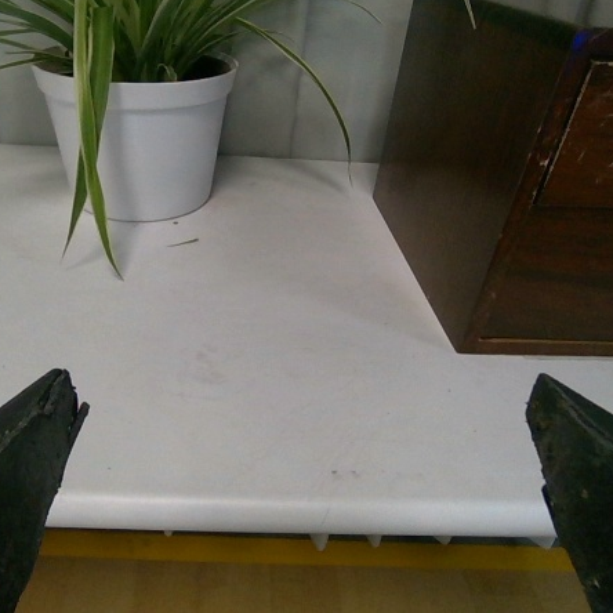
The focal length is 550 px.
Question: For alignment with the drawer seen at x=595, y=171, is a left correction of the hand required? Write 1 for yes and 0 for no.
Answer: 0

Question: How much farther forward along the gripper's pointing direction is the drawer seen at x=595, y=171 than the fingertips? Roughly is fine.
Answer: Approximately 9 in.

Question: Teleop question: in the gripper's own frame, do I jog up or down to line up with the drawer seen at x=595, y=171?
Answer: Down.

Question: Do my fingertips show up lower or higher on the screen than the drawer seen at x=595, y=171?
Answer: Lower.

